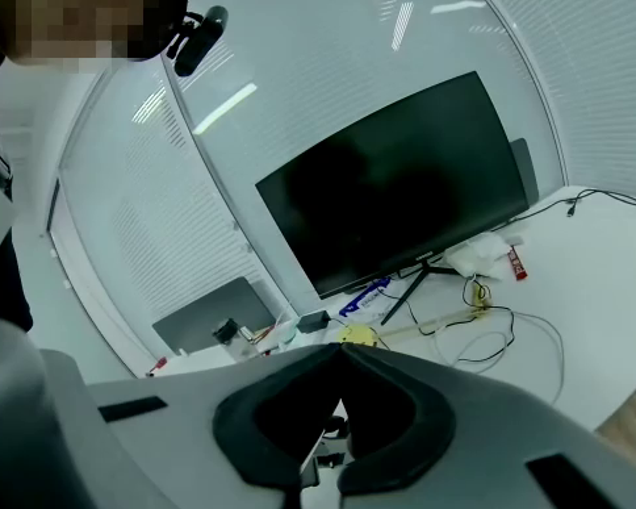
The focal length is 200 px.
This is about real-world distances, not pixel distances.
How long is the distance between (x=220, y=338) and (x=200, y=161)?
1.972 ft

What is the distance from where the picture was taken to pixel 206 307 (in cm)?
82.4

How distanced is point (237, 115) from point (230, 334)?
2.278 feet

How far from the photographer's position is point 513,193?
1.090ft

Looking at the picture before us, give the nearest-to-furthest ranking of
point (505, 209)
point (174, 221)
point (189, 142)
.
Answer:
point (505, 209) → point (189, 142) → point (174, 221)

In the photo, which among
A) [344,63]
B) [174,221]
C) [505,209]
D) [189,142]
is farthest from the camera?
[174,221]

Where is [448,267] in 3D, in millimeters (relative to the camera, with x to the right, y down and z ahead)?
(364, 40, 484)

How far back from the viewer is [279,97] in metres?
0.536

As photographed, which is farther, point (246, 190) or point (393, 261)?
point (246, 190)

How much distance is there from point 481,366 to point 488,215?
340 mm

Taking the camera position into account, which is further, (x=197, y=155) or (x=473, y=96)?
(x=197, y=155)

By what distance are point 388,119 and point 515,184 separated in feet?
1.146

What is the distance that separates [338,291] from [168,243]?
784 mm

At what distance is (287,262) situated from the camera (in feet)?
2.369

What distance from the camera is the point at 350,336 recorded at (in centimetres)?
42.6

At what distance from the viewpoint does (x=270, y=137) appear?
1.922 feet

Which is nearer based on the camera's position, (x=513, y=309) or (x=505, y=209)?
(x=513, y=309)

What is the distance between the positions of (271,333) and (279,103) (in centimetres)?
81.9

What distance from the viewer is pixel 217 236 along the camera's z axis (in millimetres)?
730

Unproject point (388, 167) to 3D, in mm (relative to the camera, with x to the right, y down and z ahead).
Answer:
(154, -193, 398)

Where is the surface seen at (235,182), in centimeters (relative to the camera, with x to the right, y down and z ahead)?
(-29.4, -25.2, 65.8)

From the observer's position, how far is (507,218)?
0.355 m

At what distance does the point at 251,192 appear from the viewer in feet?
2.164
